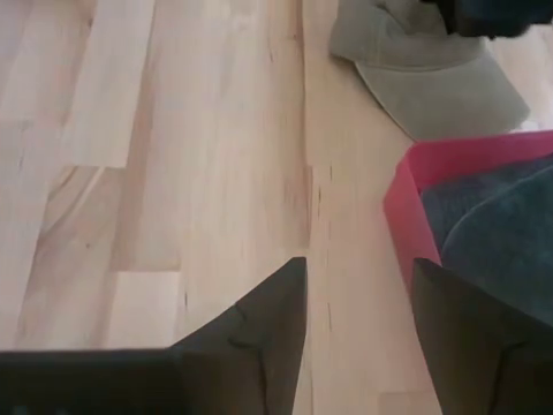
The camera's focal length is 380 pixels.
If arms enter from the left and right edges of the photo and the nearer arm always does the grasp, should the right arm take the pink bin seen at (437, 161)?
yes
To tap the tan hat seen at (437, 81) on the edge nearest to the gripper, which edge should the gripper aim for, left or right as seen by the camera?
left
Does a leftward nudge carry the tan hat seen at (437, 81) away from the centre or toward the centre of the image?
toward the centre
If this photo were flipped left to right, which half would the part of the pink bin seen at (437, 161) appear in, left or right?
left
